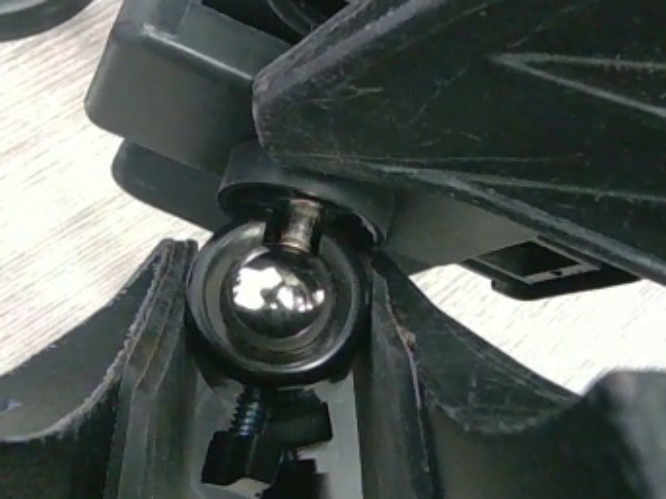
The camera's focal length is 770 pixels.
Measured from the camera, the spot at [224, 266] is 11.3 centimetres away.
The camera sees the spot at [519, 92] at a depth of 7.9 centimetres.
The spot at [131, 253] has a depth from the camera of 28.8 centimetres.
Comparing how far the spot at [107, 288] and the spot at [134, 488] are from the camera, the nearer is the spot at [134, 488].
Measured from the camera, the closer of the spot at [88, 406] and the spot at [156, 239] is the spot at [88, 406].
